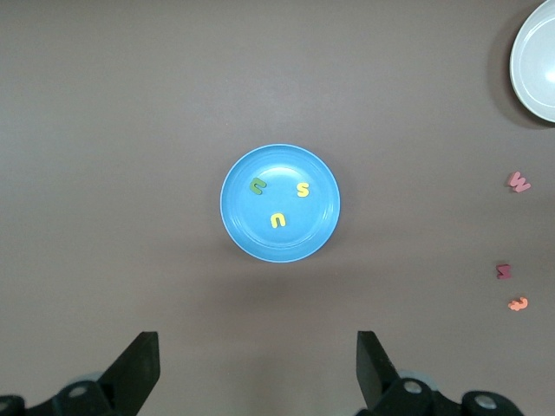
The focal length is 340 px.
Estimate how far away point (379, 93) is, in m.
0.549
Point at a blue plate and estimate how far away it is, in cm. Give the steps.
Position in the image: (280, 191)
Endpoints: (220, 203), (339, 203)
Size in the image = 339 − 220 = 119 px
Actual size ≈ 19.6 cm
Distance from the camera = focal length × actual size ÷ size in the image = 340 × 19.6 ÷ 119 = 56.0 cm
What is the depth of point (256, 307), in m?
0.606
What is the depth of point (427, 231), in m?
0.582
